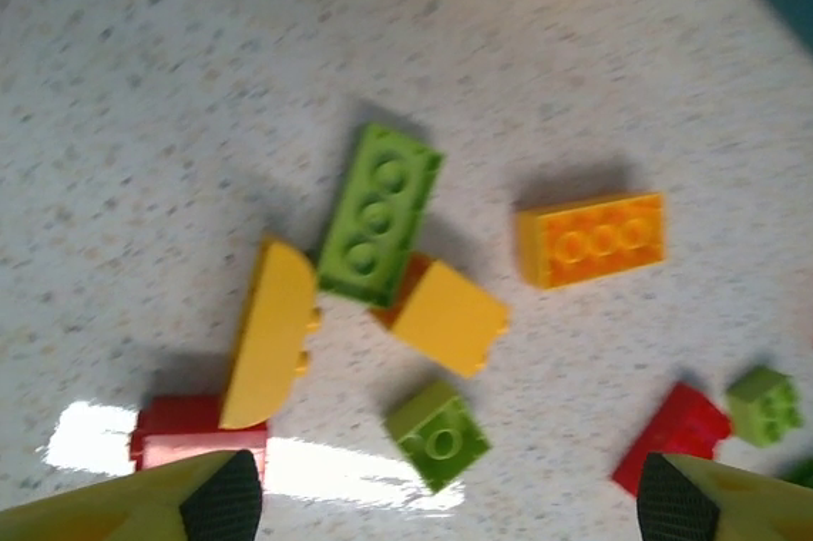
Suppose a robot must pull the small green brick seen at (x=762, y=399), not push it, so it lines up with the image centre. Which side of the small green brick seen at (x=762, y=399) should the gripper hold, right or left? left
From the camera's view, does putting your hand on the right side of the small green brick seen at (x=762, y=399) and pushing move the small green brick seen at (x=762, y=399) toward the green square brick seen at (x=433, y=427)? yes
If a sonar at the camera pinged, whose echo would come back last, the yellow brick seen at (x=449, y=319) or the small green brick seen at (x=762, y=399)? the small green brick
